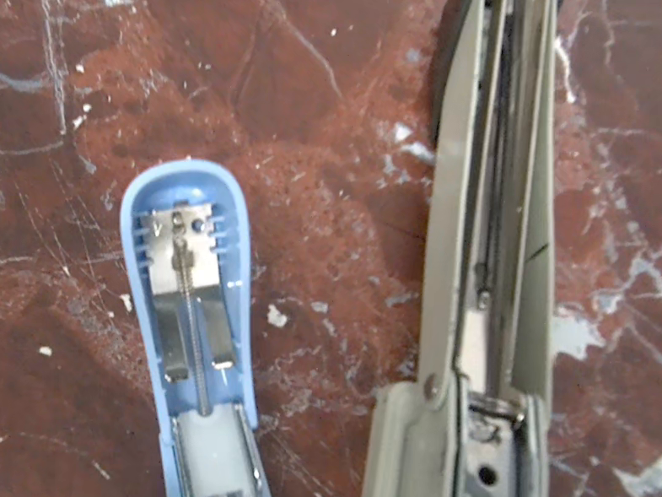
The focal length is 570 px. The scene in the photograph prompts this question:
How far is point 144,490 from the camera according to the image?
133 millimetres

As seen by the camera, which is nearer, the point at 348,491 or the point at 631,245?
the point at 348,491

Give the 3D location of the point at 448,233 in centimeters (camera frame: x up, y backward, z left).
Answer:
(0.3, -16.0, -2.7)

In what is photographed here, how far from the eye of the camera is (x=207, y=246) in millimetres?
127

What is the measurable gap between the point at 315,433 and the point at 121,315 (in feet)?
0.196

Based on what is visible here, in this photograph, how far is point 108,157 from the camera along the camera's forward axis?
0.168 m

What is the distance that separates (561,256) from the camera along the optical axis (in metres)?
0.194

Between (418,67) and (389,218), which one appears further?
(418,67)

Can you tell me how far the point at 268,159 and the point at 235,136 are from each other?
13mm

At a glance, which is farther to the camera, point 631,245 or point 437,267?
point 631,245

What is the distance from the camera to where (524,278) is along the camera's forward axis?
155 millimetres

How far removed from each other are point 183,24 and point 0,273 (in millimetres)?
104

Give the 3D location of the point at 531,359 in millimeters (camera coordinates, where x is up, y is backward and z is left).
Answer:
(-24, -146, -42)

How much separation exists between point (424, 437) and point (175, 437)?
5.7 centimetres

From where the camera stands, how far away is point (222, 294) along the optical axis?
0.130 meters

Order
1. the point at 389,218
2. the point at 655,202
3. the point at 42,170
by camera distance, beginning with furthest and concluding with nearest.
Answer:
the point at 655,202, the point at 389,218, the point at 42,170

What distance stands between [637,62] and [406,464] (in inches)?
6.35

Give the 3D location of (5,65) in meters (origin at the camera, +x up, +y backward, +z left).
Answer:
(0.058, -0.172, 0.107)

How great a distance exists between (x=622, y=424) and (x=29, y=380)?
157 millimetres

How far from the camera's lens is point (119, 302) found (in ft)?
0.494

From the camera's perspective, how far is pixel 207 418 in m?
0.129

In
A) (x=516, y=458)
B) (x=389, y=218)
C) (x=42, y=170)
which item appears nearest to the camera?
(x=516, y=458)

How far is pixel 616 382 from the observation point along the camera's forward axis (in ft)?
0.596
